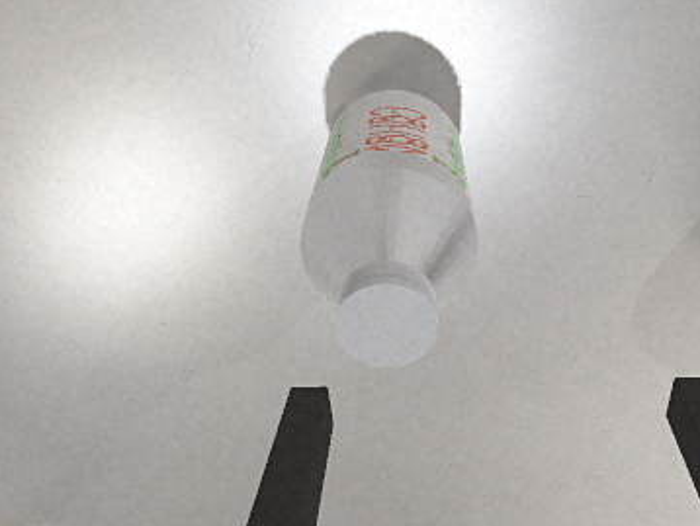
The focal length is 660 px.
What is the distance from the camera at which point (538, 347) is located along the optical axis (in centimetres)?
37.7

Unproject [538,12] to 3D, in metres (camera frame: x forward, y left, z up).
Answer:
(0.285, -0.084, 0.111)

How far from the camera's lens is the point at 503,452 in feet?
1.386

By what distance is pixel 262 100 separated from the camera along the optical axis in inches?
12.49

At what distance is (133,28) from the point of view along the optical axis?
1.005 ft

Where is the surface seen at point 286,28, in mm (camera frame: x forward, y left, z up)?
(300, 26, 103)

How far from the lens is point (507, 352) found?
381 mm

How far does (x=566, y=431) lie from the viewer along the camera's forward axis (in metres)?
0.410

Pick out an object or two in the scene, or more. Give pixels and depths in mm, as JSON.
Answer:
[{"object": "bottle", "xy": [390, 221], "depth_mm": 208}]

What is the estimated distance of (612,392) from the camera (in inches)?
15.39

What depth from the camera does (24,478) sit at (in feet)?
1.501
